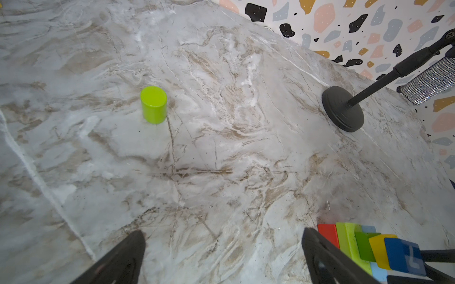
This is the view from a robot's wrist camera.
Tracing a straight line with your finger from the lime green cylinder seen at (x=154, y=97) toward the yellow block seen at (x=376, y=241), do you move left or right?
right
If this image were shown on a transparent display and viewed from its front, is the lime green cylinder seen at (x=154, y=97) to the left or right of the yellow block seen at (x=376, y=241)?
left
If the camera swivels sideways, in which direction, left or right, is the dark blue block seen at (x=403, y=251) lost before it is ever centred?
left
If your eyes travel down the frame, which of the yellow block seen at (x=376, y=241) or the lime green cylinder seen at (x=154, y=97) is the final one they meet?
the yellow block
